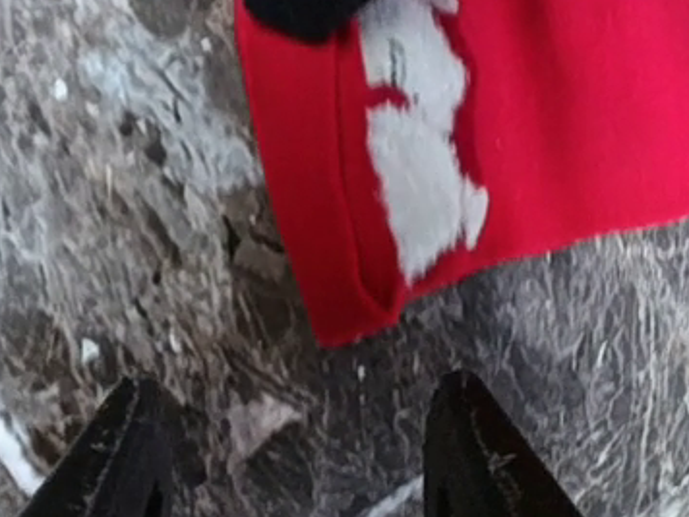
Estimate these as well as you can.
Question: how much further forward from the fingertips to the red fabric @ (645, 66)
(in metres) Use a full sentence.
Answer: In the pointing direction, the distance still to close between the jaws and the red fabric @ (645, 66) is 0.090 metres.

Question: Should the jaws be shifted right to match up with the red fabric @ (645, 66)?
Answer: Yes.

